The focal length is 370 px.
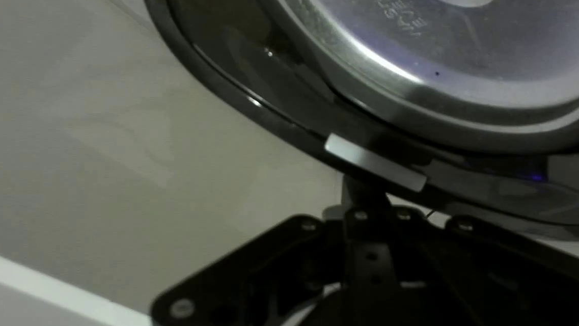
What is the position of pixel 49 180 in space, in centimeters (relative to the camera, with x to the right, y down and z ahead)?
(-28.7, 2.0, 44.8)

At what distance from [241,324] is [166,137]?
483mm

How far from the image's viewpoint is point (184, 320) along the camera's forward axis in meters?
0.082

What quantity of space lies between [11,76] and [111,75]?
0.360 ft

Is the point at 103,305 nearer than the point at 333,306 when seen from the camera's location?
No

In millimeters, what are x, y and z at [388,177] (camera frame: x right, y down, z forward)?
(39, 6, 148)

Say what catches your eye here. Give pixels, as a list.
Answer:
- lid (451, 60)

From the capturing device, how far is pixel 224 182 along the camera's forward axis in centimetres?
57.0

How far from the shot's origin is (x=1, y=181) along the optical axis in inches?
16.74

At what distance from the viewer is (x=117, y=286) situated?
0.469 meters

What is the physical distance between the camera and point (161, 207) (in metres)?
0.513

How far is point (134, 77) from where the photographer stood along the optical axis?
52.7 centimetres

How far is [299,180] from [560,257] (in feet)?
1.794

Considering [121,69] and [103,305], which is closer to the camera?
[103,305]

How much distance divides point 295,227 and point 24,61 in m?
0.493

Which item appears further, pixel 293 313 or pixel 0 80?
pixel 0 80

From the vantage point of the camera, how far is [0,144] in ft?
1.411

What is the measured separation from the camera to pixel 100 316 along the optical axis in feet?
0.613
